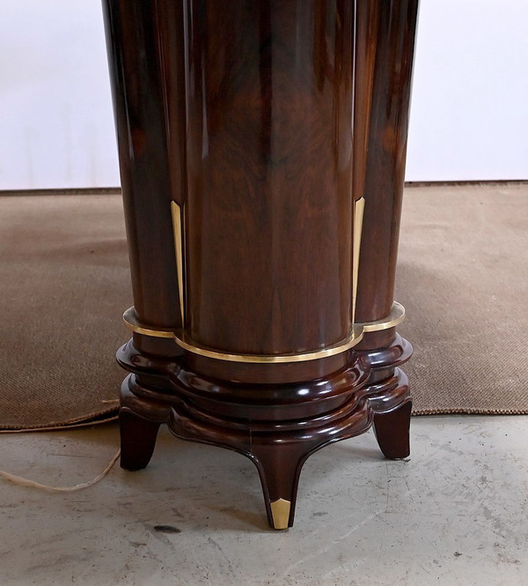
Query: The carved wooden base or the furniture foot at (x=279, y=479): which one's larger?
Result: The carved wooden base
Query: What's the biggest dimension of the brass inlay strip at (x=268, y=359)?
Result: 0.37m
Query: How wide does the hand have to open to take the furniture foot at (x=279, y=479)?
Result: 0.05m
Query: What is the longest dimension of the vertical brass accent at (x=356, y=249)?
Result: 0.17m
Query: Distance of the brass inlay strip at (x=268, y=359) from the lens?
Result: 1.37m
Query: Next, the distance between the brass inlay strip at (x=268, y=359) and the carved wooden base at (x=265, y=416).
Result: 0.08m
Query: Give me the depth of the furniture foot at (x=279, y=479).
Result: 1.39m
Query: Could you estimate how far the carved wooden base is from the camera?
Result: 1.40m
